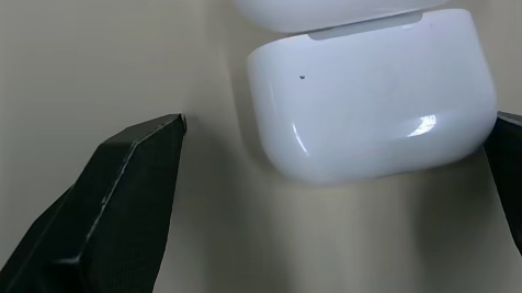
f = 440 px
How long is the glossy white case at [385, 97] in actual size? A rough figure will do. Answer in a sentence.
Physically, the glossy white case at [385, 97] is about 0.05 m in length.

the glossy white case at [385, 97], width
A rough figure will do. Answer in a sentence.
For the glossy white case at [385, 97], the width is 0.03 m.

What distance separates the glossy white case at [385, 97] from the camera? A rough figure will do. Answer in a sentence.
Looking through the camera, the glossy white case at [385, 97] is about 0.08 m away.

